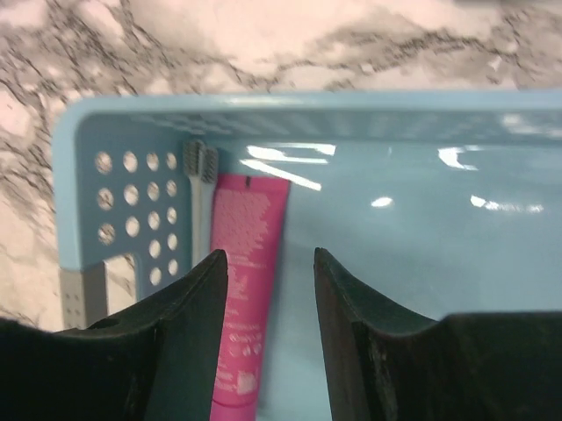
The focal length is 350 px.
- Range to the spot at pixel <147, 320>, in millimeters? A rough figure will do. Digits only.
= 75
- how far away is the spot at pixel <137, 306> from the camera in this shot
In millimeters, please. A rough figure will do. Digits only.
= 87
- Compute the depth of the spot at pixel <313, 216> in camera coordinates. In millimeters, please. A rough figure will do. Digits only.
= 192
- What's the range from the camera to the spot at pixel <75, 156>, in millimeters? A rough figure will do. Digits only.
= 124
